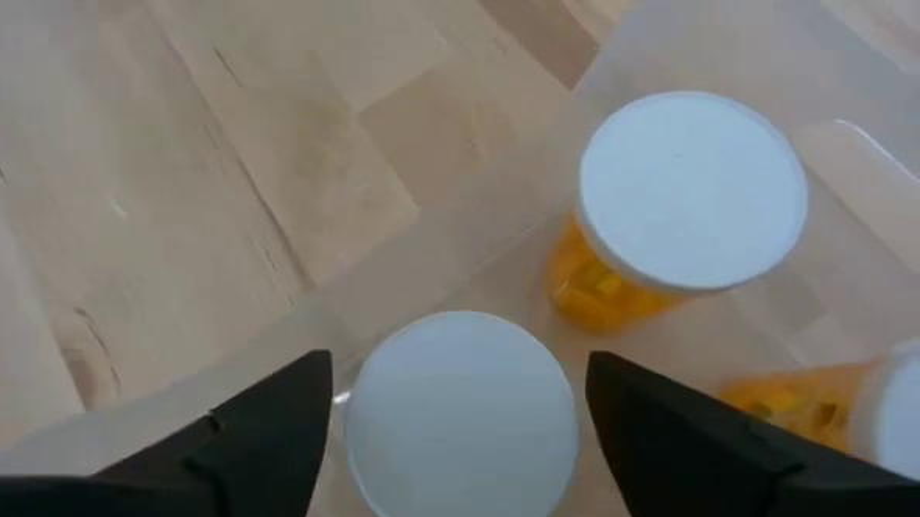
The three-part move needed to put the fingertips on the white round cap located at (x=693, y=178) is 0.048 m right, 0.039 m up and 0.013 m forward.
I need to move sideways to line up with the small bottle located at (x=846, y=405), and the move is 0.074 m right.
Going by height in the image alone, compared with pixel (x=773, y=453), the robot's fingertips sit higher.
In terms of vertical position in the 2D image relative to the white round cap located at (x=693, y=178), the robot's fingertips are further down.
